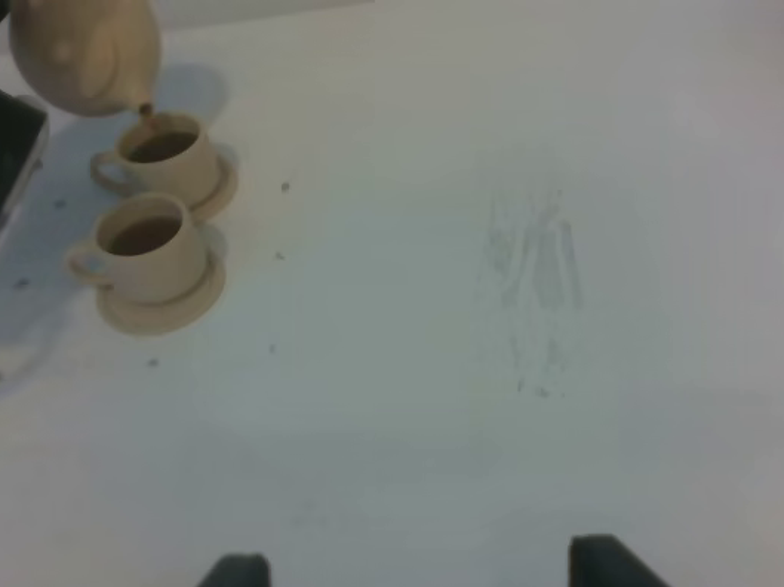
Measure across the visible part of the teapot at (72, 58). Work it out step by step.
True size ~ 8.6 cm
Edges: (14, 58), (160, 58)
Apparent size = 160 - 14 = 146 px
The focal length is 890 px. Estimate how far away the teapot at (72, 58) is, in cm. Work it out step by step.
Distance = focal length * true size / apparent size = 890 * 8.6 / 146 = 52.4 cm
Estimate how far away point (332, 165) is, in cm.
59.9
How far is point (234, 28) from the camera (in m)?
0.728
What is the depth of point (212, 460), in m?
0.457
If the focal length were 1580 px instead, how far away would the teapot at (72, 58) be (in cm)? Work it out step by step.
Distance = focal length * true size / apparent size = 1580 * 8.6 / 146 = 93.1 cm
